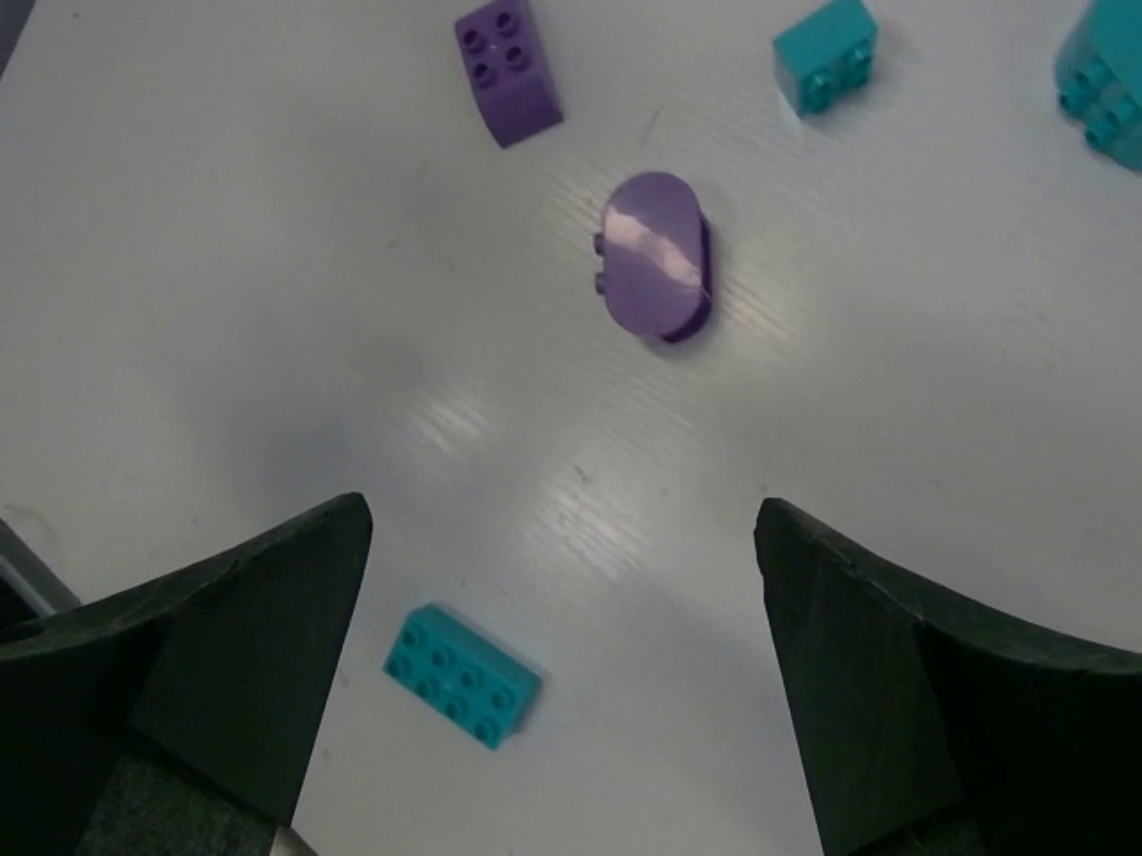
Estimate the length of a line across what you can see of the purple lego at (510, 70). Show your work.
Physical span ~ 3.2 cm
Endpoints: (472, 83), (545, 59)
Apparent span = sqrt((545 - 472)**2 + (83 - 59)**2) = 77 px
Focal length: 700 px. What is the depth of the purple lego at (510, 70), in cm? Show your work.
Distance = focal length * physical span / apparent span = 700 * 3.2 / 77 = 29.1 cm
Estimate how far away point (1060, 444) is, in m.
0.253
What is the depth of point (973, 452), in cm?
26.1
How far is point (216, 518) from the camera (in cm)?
36.5
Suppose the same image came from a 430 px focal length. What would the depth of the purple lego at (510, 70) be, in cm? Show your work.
Distance = focal length * physical span / apparent span = 430 * 3.2 / 77 = 17.9 cm
